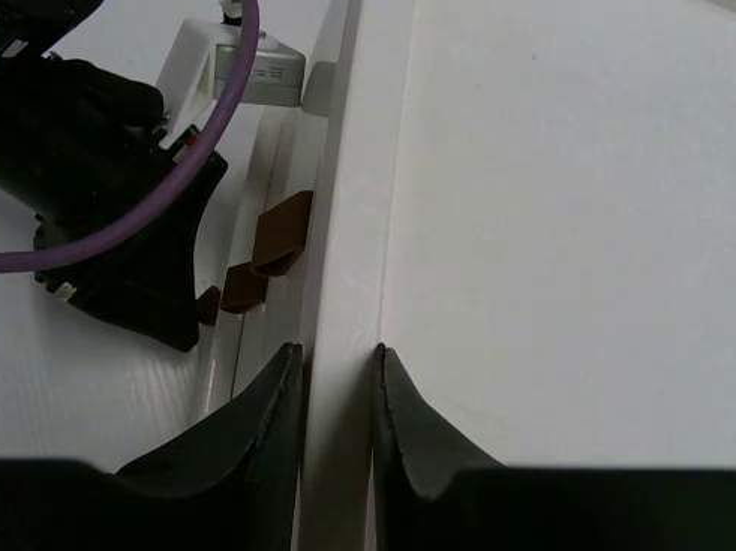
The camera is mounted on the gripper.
[INFO] distance between the surface at 409,12 and the surface at 317,214: 6 cm
[INFO] true distance the surface at 475,348 to the surface at 2,208: 32 cm
[INFO] nearer of the surface at 317,214 and the surface at 2,208: the surface at 317,214
[INFO] distance camera to the surface at 409,12: 16 cm
[INFO] depth to the surface at 312,228: 17 cm
[INFO] d_depth(the surface at 62,399, the surface at 381,123): 18 cm
[INFO] distance camera to the surface at 475,348: 16 cm
[INFO] the surface at 381,123 ↔ the surface at 312,228 distance: 3 cm
